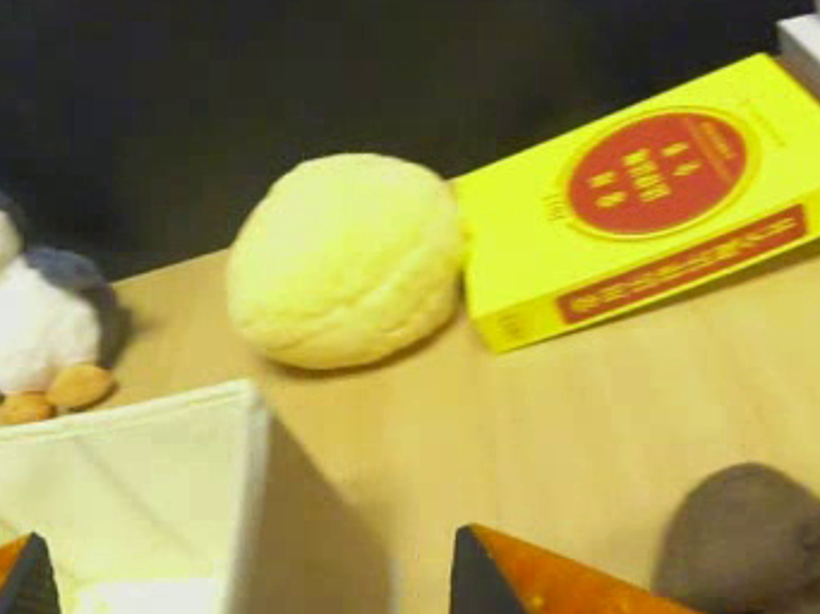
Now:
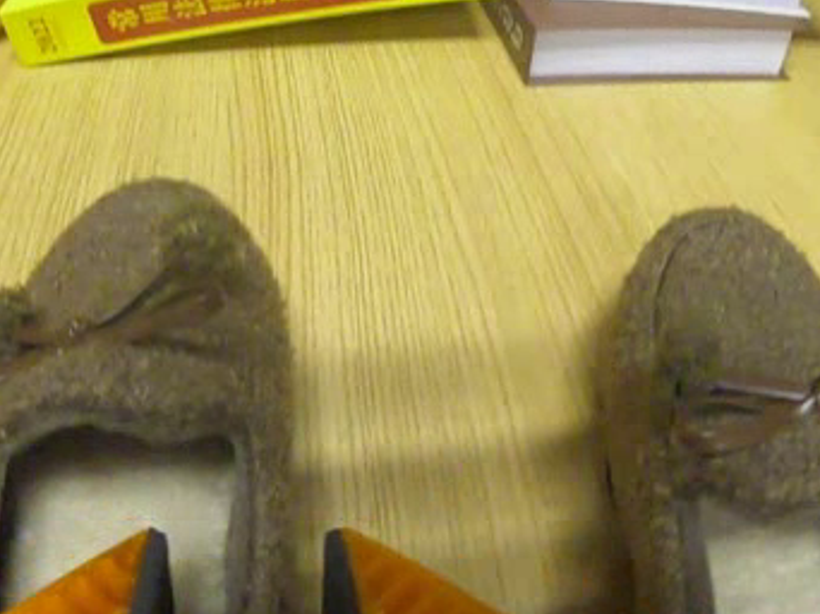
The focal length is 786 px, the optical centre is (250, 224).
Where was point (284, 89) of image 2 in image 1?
[736, 338]
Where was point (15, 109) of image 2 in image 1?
[513, 399]
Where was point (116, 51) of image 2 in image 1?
[577, 328]
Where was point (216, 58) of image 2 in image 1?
[664, 317]
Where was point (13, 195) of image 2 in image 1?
[568, 483]
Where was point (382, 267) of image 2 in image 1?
out of view
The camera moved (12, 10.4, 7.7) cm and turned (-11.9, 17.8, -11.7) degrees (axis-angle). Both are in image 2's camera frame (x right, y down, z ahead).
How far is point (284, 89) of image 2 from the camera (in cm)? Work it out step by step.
Same point in image 1: (736, 338)
Lens distortion: too large to triangulate
Depth by eye ≈ 38.7 cm
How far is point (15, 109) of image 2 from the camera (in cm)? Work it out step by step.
Same point in image 1: (513, 399)
Lens distortion: too large to triangulate
Depth by eye ≈ 39.6 cm
